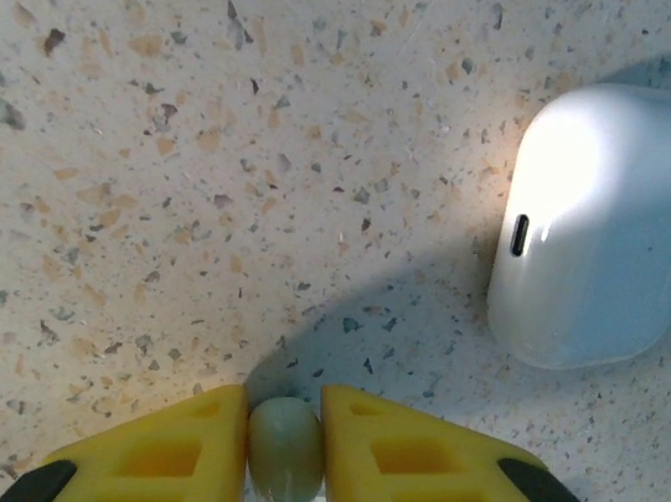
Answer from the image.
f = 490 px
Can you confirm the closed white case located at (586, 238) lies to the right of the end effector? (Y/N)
Y

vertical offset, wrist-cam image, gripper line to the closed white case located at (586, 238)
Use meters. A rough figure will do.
Roughly 0.03 m up.

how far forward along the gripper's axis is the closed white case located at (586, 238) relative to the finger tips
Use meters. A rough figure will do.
Something like 0.01 m.

